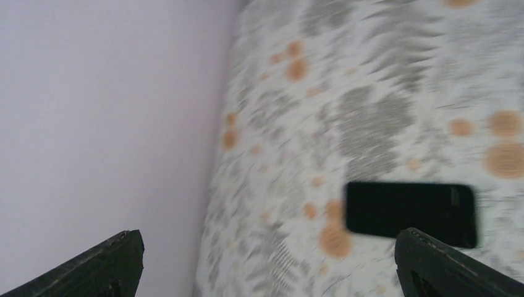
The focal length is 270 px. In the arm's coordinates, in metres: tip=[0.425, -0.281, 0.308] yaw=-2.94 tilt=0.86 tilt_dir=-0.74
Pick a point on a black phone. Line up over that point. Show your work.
Black phone: at (388, 206)
Where the gripper would land: (402, 217)
Offset right in the picture ≈ -0.015 m
Offset up in the picture ≈ 0.013 m
Picture right, in the arm's axes = (cos(yaw), sin(yaw)) = (cos(-2.94), sin(-2.94)) = (-0.980, -0.200)
Picture up, in the arm's axes = (-sin(yaw), cos(yaw)) = (0.200, -0.980)
Move = offset right * picture right + offset up * picture up = -0.015 * (-0.980, -0.200) + 0.013 * (0.200, -0.980) = (0.017, -0.010) m
New position = tip + move = (0.425, -0.281) + (0.017, -0.010) = (0.442, -0.291) m
Length of the move = sqrt(0.017^2 + (-0.010)^2) = 0.01972 m
Lined up before moving (within 0.02 m)? 0.01972 < 0.02, so yes
